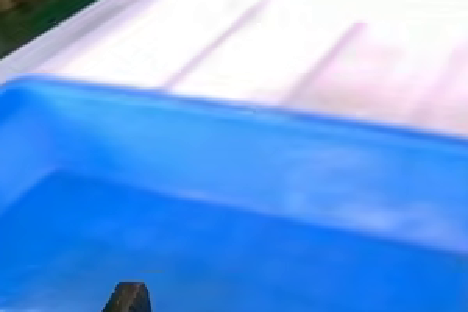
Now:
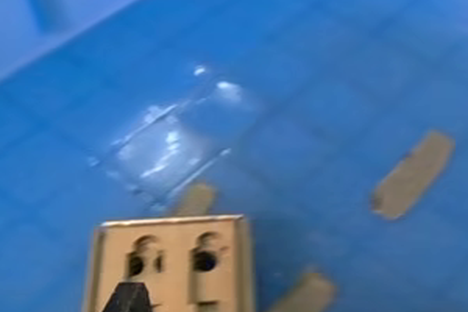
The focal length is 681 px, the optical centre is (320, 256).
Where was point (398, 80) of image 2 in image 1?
[81, 287]
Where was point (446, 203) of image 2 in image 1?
out of view
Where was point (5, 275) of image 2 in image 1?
out of view
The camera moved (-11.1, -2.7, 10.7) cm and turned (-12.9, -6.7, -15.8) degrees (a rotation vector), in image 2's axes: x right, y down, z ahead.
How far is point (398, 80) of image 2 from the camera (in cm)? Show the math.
Match in image 1: (81, 287)
Lens distortion: small
With the camera's turn undone = (81, 287) rotated by (12.9, 6.7, 15.8) degrees = (183, 80)
Disparity in x = 183 − 398 = -215 px
Pixels from centre = 183 − 320 = -137 px
Depth = (focal length × move right − pixels from centre × move ahead) / disparity = (681 × (-11.1) − (-137) × 10.7) / (-215) = (-7559.1 − (-1465.9)) / (-215) = -6093.2 / (-215) = 28.3 cm
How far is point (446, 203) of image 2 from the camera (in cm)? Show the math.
Match in image 1: out of view, so can't triangulate
Estimated depth ≈ 24.3 cm
